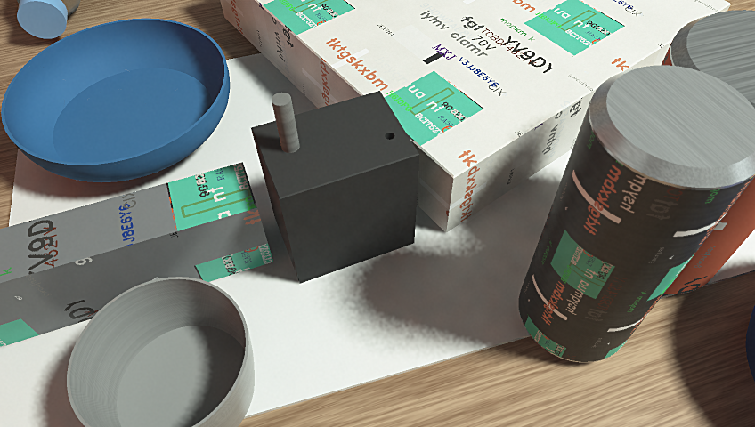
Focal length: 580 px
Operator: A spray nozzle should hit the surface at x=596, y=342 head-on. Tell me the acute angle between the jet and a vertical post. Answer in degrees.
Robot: 90°.
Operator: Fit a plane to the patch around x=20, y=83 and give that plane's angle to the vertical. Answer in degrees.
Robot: 3°.
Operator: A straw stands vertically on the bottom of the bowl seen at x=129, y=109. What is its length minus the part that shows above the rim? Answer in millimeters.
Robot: 28 millimeters.
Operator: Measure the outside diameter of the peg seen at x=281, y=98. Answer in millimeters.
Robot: 8 millimeters.
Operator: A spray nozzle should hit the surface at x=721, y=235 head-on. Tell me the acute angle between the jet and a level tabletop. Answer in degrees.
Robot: 0°.
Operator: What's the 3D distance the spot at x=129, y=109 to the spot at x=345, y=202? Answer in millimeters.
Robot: 187 millimeters.
